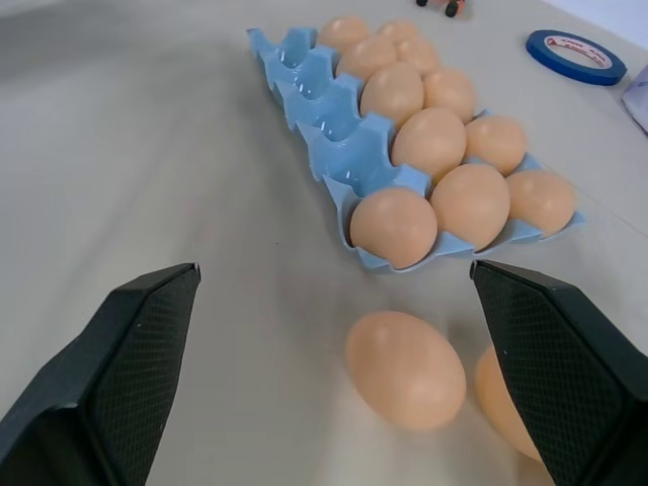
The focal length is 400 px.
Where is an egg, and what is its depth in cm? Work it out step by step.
Location: (406, 370)
Edge pixels: (357, 322), (453, 418)
Apparent size = √((453 − 357)² + (418 − 322)²) = 136 px
Physical size ≈ 5.0 cm
Depth = focal length × physical size / apparent size = 400 × 5.0 / 136 = 14.7 cm
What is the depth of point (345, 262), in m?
0.213
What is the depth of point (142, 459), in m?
0.068
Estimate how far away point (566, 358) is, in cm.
6.6
